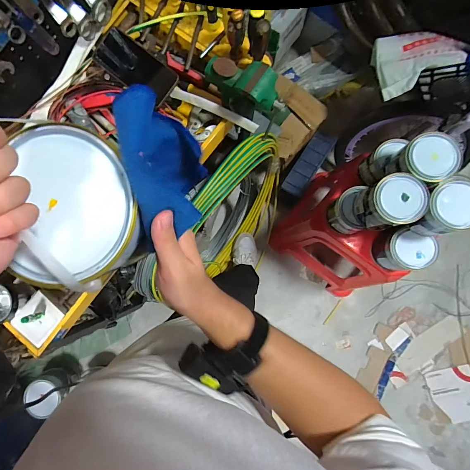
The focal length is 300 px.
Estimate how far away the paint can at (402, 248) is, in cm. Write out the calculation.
Edges: (373, 248), (439, 248)
Physical span ≈ 16.4 cm
Span in pixels = 439 − 373 = 66 px
Depth = focal length × physical span ÷ span in pixels = 300 × 16.4 ÷ 66 = 74.5 cm
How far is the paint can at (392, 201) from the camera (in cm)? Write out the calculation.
Edges: (363, 203), (428, 203)
Physical span ≈ 14.3 cm
Span in pixels = 428 − 363 = 65 px
Depth = focal length × physical span ÷ span in pixels = 300 × 14.3 ÷ 65 = 66.0 cm
